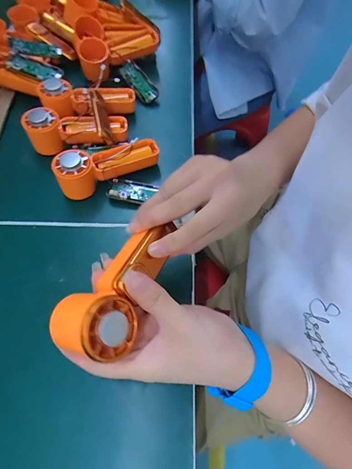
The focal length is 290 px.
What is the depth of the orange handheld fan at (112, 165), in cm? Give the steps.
Endpoints: (59, 186), (154, 140)
Real span ≈ 13.2 cm
Span in the image = √((154 - 59)² + (186 - 140)²) = 106 px
Depth = focal length · real span / span in the image = 290 · 13.2 / 106 = 36.1 cm
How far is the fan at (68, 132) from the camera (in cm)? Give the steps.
Endpoints: (21, 126), (127, 138)
Real span ≈ 14.4 cm
Span in the image = √((127 - 21)² + (138 - 126)²) = 107 px
Depth = focal length · real span / span in the image = 290 · 14.4 / 107 = 39.0 cm
